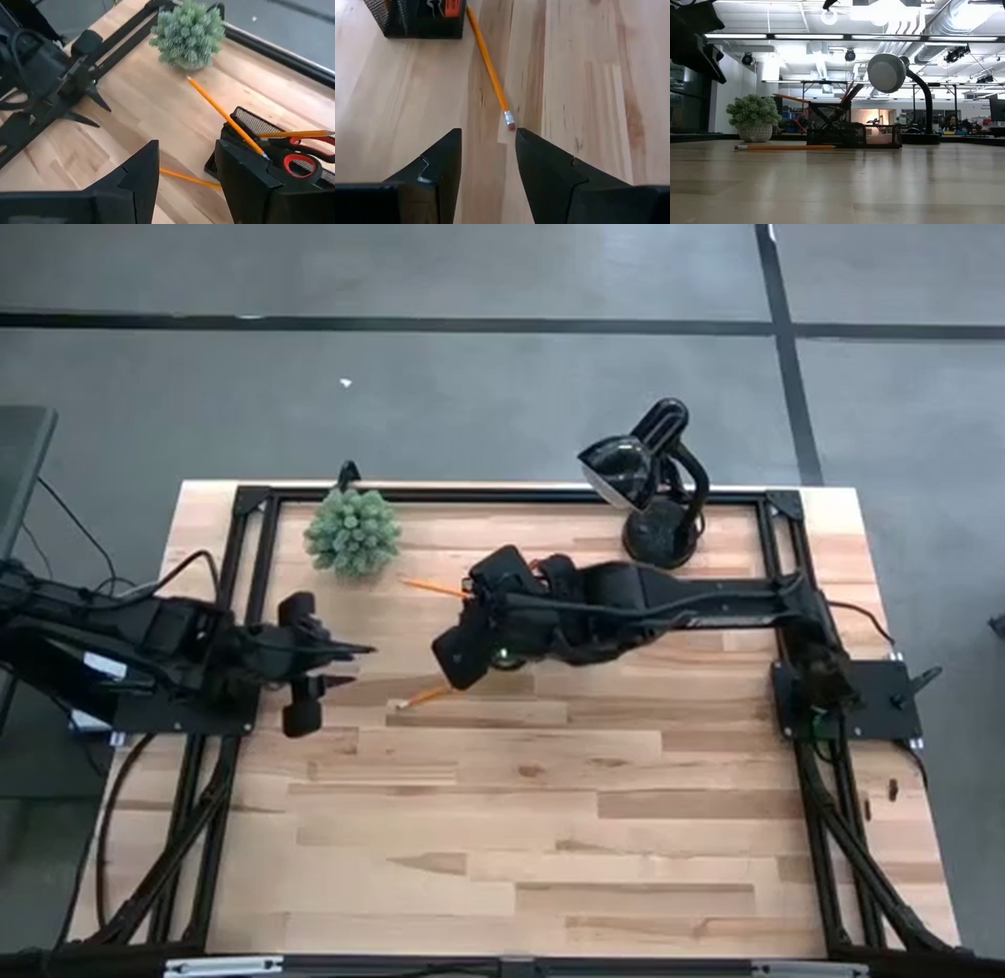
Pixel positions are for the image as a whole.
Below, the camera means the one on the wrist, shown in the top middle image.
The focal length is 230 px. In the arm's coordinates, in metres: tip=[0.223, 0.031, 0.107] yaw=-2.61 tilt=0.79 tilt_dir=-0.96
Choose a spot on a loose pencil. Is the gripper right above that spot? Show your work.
Loose pencil: pixel (489, 67)
Going straight down, the gripper lands at: (493, 174)
Offset right in the image ≈ 0.000 m
Offset up in the image ≈ 0.123 m
Image right, in the arm's axes = (cos(yaw), sin(yaw)) = (cos(-2.61), sin(-2.61)) = (-0.862, -0.507)
Image up, in the arm's axes = (-sin(yaw), cos(yaw)) = (0.507, -0.862)
Move = offset right * image right + offset up * image up = 0.000 * (-0.862, -0.507) + 0.123 * (0.507, -0.862) = (0.062, -0.106) m
New position = tip + move = (0.223, 0.031) + (0.062, -0.106) = (0.285, -0.075) m
Distance to move = sqrt(0.062^2 + (-0.106)^2) = 0.123 m
Lined up (within 0.02 m)? 0.123 >= 0.02, so no
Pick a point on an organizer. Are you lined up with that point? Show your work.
Organizer: pixel (416, 9)
Going straight down, the gripper lands at: (493, 174)
Offset right in the image ≈ -0.087 m
Offset up in the image ≈ 0.188 m
Image right, in the arm's axes = (cos(yaw), sin(yaw)) = (cos(-2.61), sin(-2.61)) = (-0.862, -0.507)
Image up, in the arm's axes = (-sin(yaw), cos(yaw)) = (0.507, -0.862)
Move = offset right * image right + offset up * image up = -0.087 * (-0.862, -0.507) + 0.188 * (0.507, -0.862) = (0.170, -0.118) m
New position = tip + move = (0.223, 0.031) + (0.170, -0.118) = (0.393, -0.087) m
Distance to move = sqrt(0.170^2 + (-0.118)^2) = 0.207 m
Lined up (within 0.02 m)? 0.207 >= 0.02, so no
